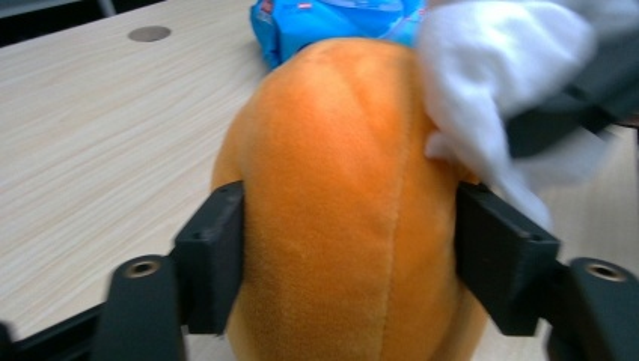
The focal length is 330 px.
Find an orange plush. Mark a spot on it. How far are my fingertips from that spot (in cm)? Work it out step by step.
Where the fingertips would meet: pixel (347, 202), depth: about 11.4 cm
Orange plush: pixel (353, 294), depth: about 7.4 cm
Forward = object depth - fingertip depth = 7.4 - 11.4 = -4.0 cm
Right of the fingertips: about -0.2 cm
Down from the fingertips: about 1.8 cm
Straight-line distance = sqrt(forward^2 + right^2 + down^2) = sqrt((-4.0)^2 + (-0.2)^2 + 1.8^2) = 4.4 cm
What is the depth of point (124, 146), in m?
0.256
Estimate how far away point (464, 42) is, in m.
0.063
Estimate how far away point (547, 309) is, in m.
0.063
